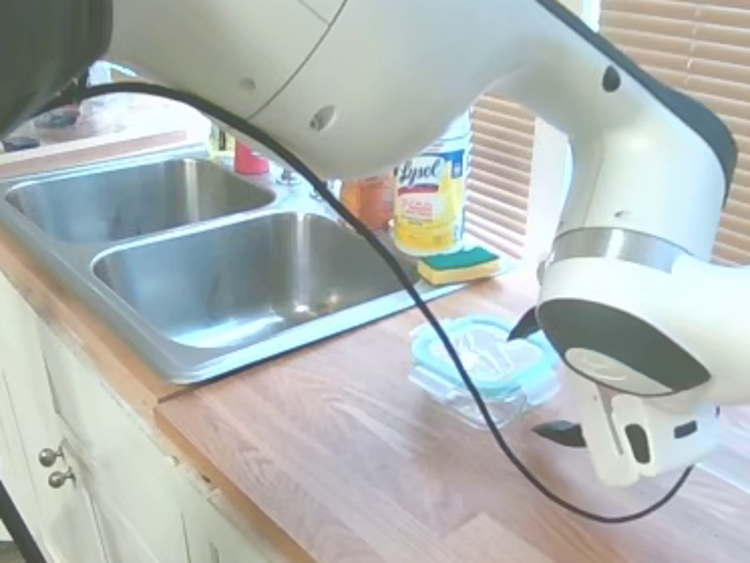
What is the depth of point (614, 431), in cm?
63.0
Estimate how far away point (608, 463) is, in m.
0.643
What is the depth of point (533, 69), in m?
0.416
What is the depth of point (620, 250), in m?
0.449
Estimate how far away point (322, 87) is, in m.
0.300
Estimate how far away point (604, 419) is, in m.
0.635
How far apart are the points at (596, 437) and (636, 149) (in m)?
0.264
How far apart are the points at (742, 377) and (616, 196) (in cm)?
12.8
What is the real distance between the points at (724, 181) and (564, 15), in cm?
15.5
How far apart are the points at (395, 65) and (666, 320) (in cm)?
22.4
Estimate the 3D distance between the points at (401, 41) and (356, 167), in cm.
5.5
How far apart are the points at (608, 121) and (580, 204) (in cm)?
4.9
